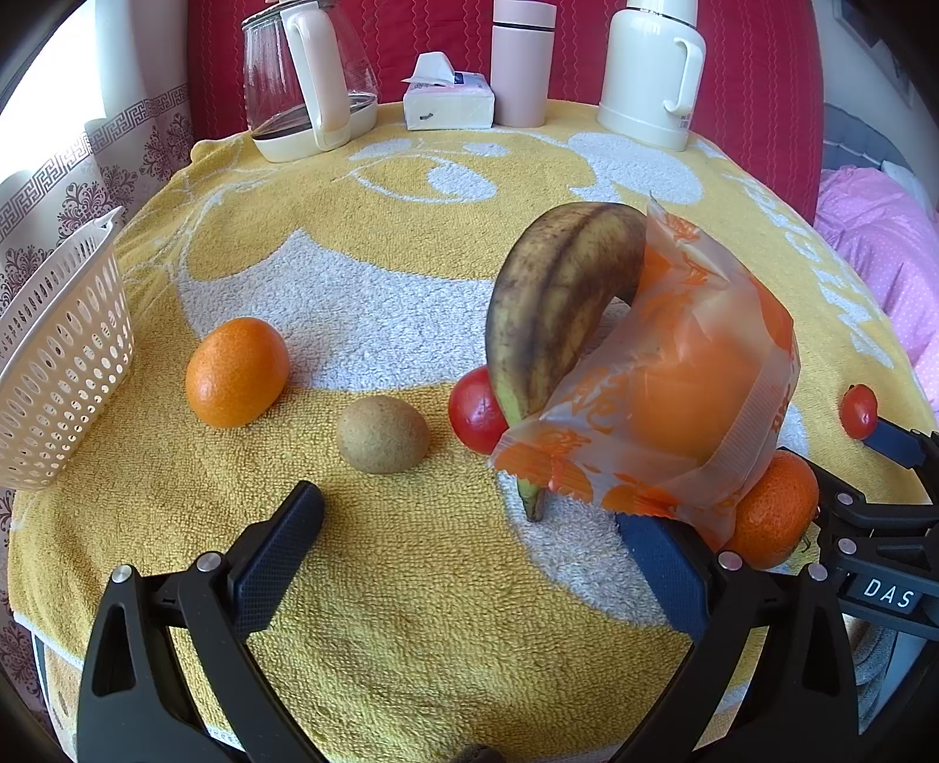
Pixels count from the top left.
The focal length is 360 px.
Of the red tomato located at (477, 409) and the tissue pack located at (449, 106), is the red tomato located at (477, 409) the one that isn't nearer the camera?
No.
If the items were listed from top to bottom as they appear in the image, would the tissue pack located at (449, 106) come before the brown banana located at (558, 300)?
Yes.
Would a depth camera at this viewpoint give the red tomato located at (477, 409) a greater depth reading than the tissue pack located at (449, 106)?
No.
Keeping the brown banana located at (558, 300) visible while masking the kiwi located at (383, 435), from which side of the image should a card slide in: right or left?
Left.
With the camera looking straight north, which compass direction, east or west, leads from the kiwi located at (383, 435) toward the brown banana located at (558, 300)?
East.
